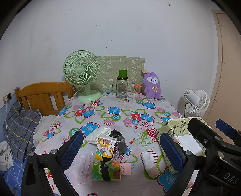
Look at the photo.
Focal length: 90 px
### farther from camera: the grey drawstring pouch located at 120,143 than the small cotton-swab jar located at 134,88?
No

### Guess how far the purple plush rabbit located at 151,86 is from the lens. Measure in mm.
632 millimetres, roughly.

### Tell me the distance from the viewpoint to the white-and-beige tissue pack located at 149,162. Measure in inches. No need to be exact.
Its depth is about 9 inches.

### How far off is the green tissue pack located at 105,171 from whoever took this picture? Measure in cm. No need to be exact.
The green tissue pack located at 105,171 sits about 19 centimetres away.

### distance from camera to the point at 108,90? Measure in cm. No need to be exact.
Its depth is about 76 centimetres.

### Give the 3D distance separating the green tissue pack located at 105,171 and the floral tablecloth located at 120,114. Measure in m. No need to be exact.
It's about 0.31 metres.

